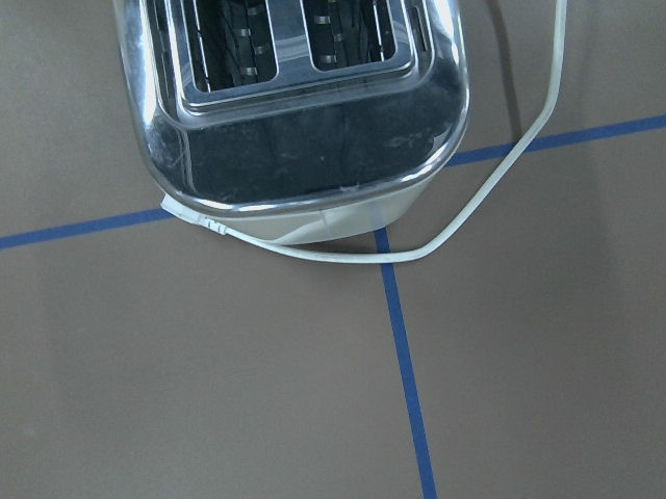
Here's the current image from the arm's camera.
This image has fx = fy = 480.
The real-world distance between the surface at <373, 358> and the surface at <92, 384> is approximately 22.7cm.
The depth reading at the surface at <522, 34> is 39.4cm.
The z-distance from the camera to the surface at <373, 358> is 38.1cm.
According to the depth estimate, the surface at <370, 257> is 38.0cm from the camera.
